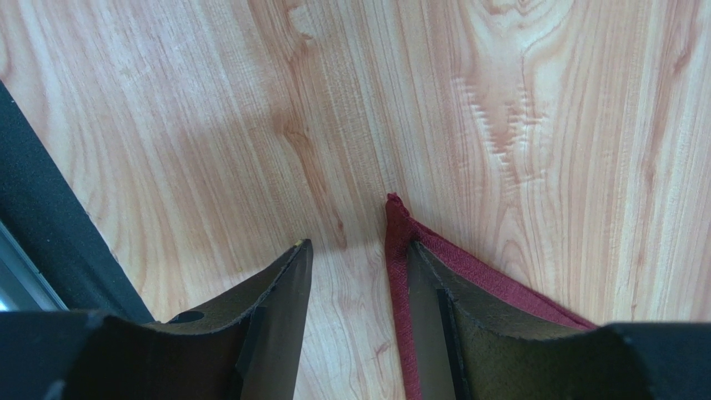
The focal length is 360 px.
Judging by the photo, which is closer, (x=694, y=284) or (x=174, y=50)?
(x=174, y=50)

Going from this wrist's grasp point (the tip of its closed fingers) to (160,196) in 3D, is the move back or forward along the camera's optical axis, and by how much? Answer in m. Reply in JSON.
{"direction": "back", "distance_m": 0.019}

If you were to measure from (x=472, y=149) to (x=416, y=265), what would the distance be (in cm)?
6.2

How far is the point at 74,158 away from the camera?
11.9 cm

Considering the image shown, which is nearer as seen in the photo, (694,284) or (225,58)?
(225,58)

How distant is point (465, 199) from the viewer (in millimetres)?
164

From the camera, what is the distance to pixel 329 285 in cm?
16.4

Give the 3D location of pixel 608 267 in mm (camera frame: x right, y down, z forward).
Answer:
(143, 37, 206)

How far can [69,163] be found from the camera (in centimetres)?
11.9

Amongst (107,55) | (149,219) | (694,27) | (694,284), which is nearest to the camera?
(107,55)

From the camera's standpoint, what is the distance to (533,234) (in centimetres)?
18.2

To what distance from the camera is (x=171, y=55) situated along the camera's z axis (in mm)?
115

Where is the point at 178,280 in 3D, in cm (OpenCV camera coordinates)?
(-7.4, 3.1, 14.5)

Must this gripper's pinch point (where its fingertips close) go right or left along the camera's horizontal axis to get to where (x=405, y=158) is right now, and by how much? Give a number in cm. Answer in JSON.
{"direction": "right", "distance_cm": 1.9}

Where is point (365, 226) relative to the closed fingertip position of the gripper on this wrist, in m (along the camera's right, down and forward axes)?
(0.003, -0.009, 0.007)

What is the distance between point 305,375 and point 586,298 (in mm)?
168

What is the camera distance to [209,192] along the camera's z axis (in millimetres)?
135

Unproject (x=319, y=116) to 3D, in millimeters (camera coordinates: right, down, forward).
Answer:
(-15, -32, 134)

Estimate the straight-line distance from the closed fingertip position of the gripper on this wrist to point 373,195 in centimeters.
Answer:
2.3

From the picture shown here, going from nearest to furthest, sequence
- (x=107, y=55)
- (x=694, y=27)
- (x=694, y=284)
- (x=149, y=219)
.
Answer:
(x=107, y=55) → (x=149, y=219) → (x=694, y=27) → (x=694, y=284)

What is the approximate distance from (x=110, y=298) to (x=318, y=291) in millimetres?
92

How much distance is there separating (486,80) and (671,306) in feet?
0.713

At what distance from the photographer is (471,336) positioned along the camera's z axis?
0.209 ft

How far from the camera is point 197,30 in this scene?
0.114 m

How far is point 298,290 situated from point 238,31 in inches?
3.39

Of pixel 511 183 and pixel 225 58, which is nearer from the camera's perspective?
pixel 225 58

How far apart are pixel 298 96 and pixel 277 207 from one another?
0.143 ft
